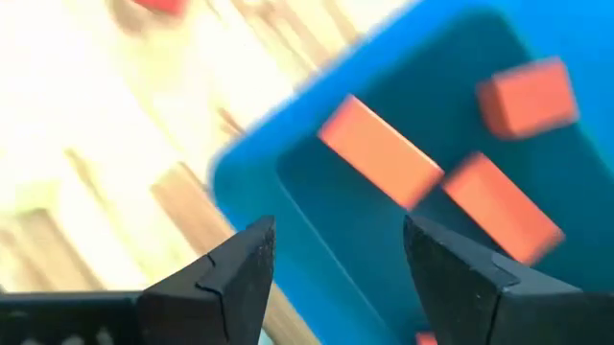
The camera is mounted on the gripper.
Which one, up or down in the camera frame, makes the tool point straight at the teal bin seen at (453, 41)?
up
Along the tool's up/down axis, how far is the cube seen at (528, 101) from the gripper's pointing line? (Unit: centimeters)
3.5 up
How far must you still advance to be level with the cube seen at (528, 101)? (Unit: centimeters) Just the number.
6.4
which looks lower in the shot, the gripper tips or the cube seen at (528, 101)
the gripper tips
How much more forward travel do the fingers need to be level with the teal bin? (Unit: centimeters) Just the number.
10.1
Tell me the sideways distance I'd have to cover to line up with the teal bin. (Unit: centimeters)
7.0 right
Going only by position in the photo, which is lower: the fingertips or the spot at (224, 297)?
the spot at (224, 297)
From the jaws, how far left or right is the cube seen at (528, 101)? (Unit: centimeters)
9.7 right
